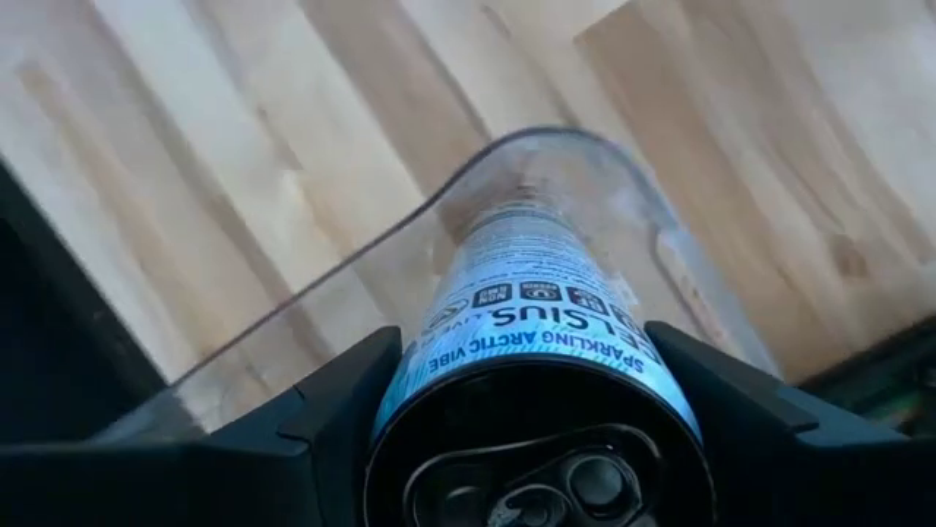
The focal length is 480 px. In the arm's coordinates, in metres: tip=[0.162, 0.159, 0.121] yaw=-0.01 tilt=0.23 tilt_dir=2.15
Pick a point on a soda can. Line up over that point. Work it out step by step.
Soda can: at (534, 352)
Spot straight below the gripper: (523, 344)
Offset right in the picture ~ 0.003 m
Offset up in the picture ~ 0.013 m
Picture right, in the arm's axes = (cos(yaw), sin(yaw)) = (cos(-0.01), sin(-0.01)) = (1.000, -0.010)
Picture up, in the arm's axes = (-sin(yaw), cos(yaw)) = (0.010, 1.000)
Move = offset right * picture right + offset up * picture up = 0.003 * (1.000, -0.010) + 0.013 * (0.010, 1.000) = (0.003, 0.013) m
Goal = tip + move = (0.162, 0.159) + (0.003, 0.013) = (0.165, 0.172) m
Length of the move = sqrt(0.003**2 + 0.013**2) = 0.013 m
Lined up already (within 0.02 m)? 0.013 < 0.02, so yes
